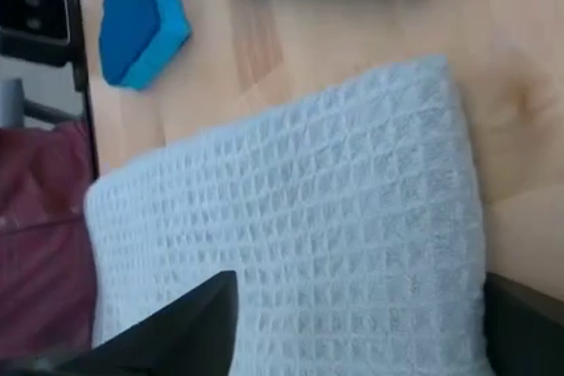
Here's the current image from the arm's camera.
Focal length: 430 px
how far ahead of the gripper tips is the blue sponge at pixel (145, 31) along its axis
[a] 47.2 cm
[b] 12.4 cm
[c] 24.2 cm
[b]
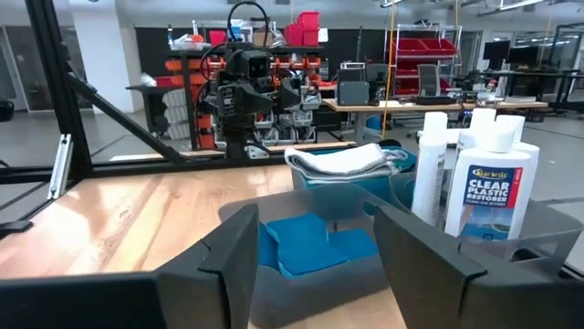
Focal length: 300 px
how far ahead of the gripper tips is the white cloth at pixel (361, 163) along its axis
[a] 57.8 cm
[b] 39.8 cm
[b]
